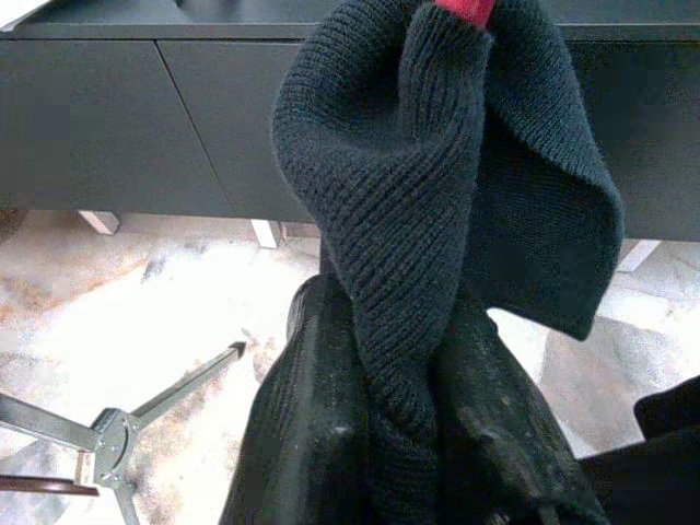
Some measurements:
[request] How much greater is the camera distance to the spot at pixel column 161, row 293 than to the spot at pixel column 572, row 247?
[reply] It's 33.0 in deeper.
[request] What's the depth of the spot at pixel column 643, row 325 in this frame?
[reply] 33.0 in, roughly.
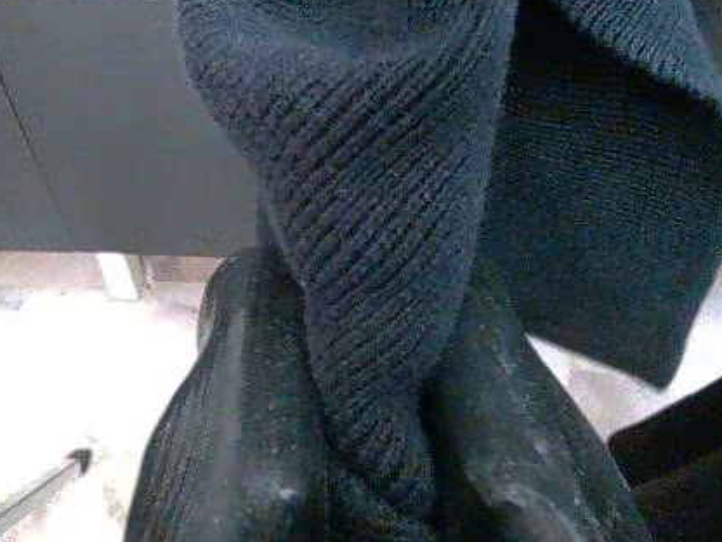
[request] How much greater is the camera distance to the spot at pixel column 73, row 336 than to the spot at pixel column 235, row 332?
[reply] It's 33.7 in deeper.
[request] What's the depth of the spot at pixel column 380, row 450 in this frame?
[reply] 2.5 in, roughly.
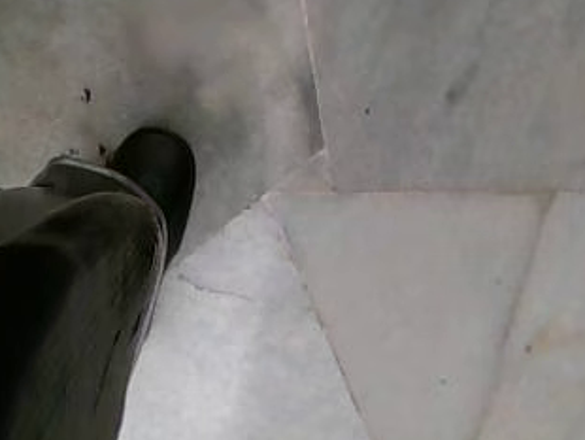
[request] How much greater is the camera distance to the spot at pixel column 542, row 229 than to the spot at pixel column 82, row 223?
[reply] It's 22.2 in deeper.
[request] What's the depth of the spot at pixel column 370, row 135 in this frame?
[reply] 24.9 in, roughly.
